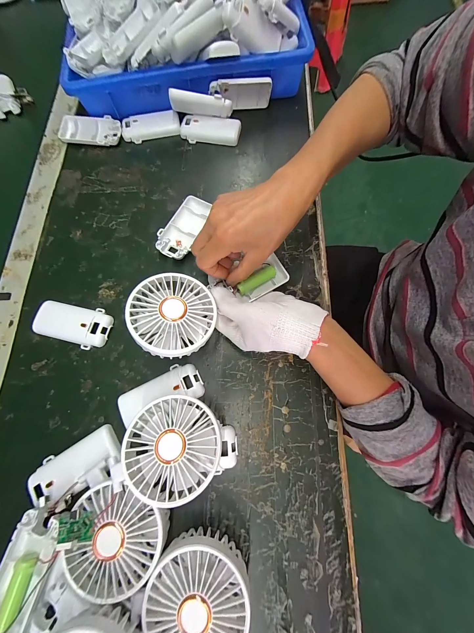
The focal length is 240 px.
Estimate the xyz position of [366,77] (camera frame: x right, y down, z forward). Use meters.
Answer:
(0.138, -0.255, 0.255)

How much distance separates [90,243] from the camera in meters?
0.339

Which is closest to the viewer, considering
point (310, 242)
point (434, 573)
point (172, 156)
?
point (310, 242)

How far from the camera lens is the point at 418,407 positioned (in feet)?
0.742

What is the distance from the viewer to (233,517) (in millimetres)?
245

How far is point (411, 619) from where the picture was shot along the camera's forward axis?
2.579ft

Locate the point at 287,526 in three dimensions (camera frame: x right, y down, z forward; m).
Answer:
(0.051, 0.210, 0.240)

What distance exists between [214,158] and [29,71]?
28.80 inches

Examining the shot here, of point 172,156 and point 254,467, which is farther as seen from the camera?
point 172,156

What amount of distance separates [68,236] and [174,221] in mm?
160

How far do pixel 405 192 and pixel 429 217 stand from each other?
176mm

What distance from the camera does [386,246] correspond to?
1.200 meters

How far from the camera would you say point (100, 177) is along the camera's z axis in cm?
37.4

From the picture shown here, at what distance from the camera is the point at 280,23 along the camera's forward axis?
13.31 inches

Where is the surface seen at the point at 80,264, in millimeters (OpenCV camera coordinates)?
(-217, -72, 331)

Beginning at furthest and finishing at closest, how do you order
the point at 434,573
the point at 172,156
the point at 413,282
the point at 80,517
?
the point at 434,573, the point at 172,156, the point at 413,282, the point at 80,517

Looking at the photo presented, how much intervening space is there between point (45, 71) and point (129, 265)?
0.791 metres

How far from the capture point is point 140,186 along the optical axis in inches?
14.37

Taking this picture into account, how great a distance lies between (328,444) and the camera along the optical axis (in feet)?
0.849

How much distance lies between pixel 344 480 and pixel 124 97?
1.952 ft

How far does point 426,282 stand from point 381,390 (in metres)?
0.131

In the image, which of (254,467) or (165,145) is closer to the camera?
(254,467)

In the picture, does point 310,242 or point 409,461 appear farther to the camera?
point 310,242
